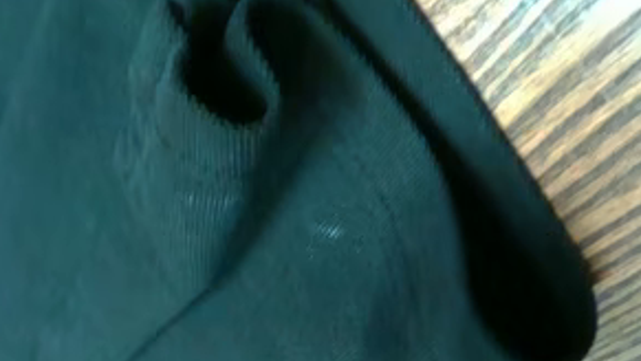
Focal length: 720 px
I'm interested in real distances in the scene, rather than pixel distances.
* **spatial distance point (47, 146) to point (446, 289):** 12 centimeters.
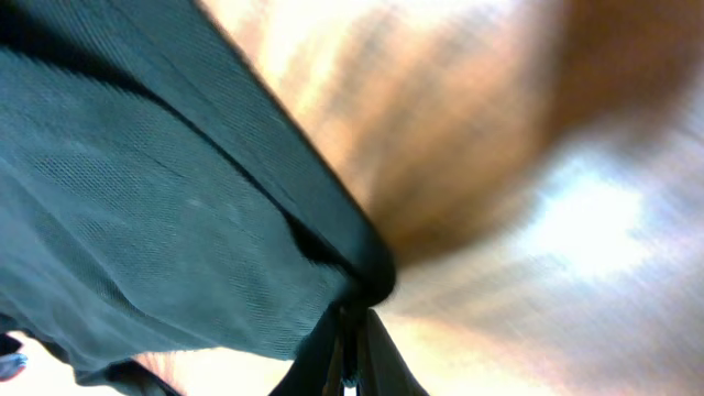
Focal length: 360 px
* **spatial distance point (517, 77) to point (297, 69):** 4 centimeters.
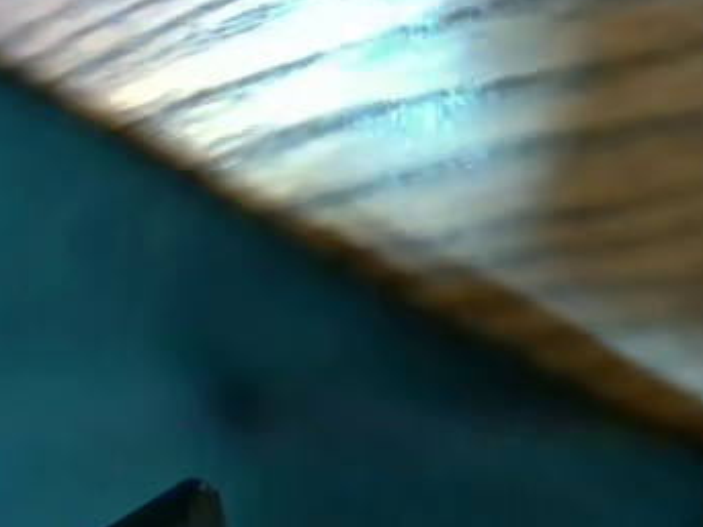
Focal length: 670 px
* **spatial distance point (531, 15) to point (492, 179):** 2 centimeters.
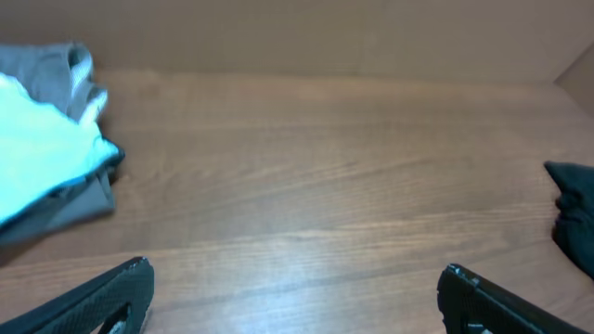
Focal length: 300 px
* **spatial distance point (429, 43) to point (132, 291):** 76 centimeters.
